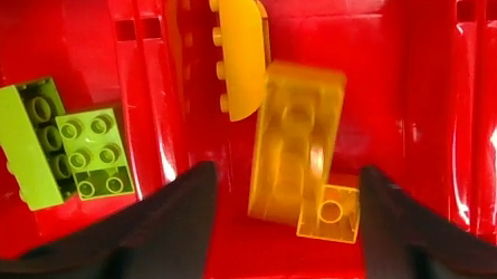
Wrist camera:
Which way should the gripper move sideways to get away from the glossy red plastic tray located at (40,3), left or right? right
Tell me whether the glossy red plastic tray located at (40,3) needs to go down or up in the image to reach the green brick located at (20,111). down
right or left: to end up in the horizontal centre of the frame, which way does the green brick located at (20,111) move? right
